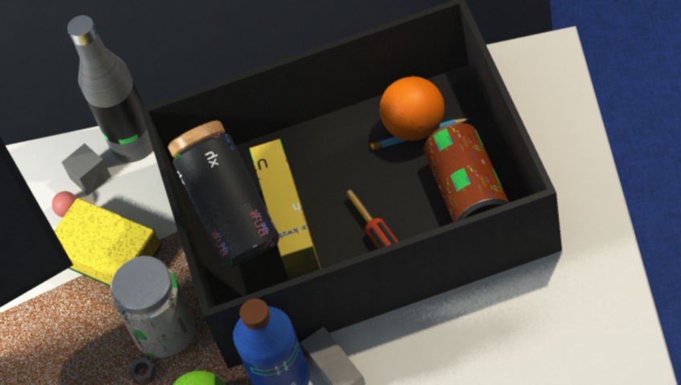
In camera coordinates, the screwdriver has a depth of 1.92 m.
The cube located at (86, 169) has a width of 0.04 m.
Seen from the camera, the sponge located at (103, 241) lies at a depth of 1.95 m.
